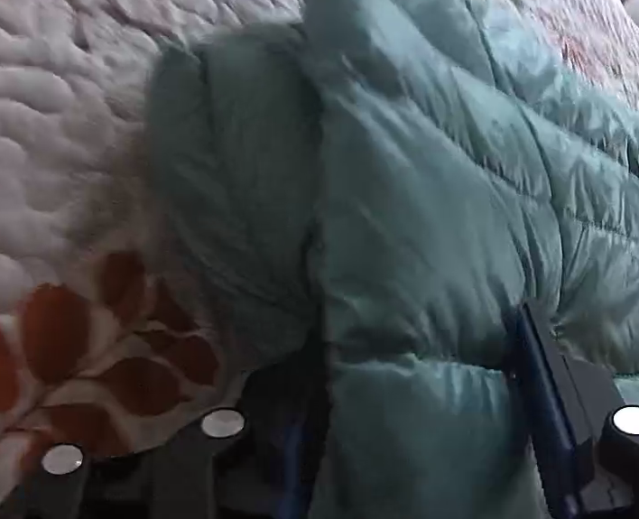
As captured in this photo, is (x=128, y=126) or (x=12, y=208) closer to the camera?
(x=12, y=208)

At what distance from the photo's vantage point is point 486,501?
100 mm

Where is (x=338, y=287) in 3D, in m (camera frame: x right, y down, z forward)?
(0.004, 0.005, 0.103)

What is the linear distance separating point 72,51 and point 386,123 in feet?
0.41

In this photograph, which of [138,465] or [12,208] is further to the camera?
[12,208]

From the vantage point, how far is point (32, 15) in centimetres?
16.6

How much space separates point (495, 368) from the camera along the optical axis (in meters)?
0.11

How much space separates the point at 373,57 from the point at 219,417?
0.270ft

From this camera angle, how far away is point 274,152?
13.0 centimetres

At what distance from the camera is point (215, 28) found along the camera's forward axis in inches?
8.33

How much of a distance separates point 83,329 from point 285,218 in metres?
0.07

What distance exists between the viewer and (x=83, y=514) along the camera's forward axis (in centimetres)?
6.8

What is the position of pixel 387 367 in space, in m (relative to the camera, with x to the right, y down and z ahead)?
(0.012, 0.019, 0.097)

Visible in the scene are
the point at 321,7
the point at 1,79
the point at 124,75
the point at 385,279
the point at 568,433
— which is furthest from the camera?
the point at 124,75

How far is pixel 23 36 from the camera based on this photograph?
16.1 cm

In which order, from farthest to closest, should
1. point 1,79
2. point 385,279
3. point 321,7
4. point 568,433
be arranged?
1. point 1,79
2. point 321,7
3. point 385,279
4. point 568,433

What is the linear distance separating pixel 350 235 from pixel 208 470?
0.05 meters

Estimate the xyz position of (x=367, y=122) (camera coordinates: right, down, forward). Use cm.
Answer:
(1.0, -2.8, 11.1)

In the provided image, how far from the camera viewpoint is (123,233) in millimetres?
161

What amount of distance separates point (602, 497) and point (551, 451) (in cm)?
1.5

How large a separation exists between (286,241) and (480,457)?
6.3 cm

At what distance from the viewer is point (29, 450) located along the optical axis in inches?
4.87
